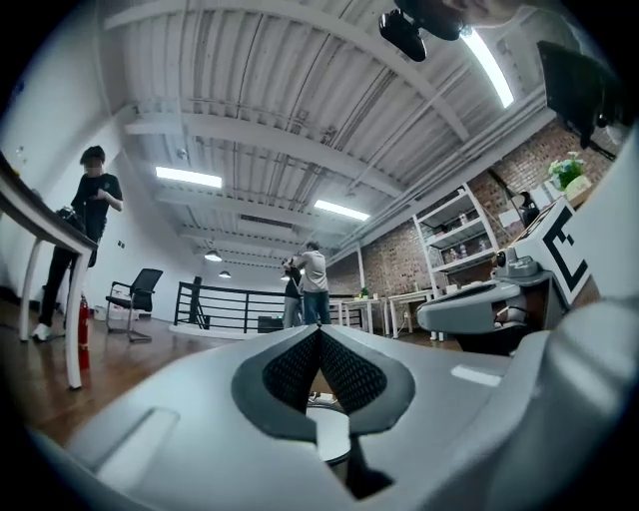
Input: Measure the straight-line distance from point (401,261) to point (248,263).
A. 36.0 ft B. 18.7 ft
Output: B.
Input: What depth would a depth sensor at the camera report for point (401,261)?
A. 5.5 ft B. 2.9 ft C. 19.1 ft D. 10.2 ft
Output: D.
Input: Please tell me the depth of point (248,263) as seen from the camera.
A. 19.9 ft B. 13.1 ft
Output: A.
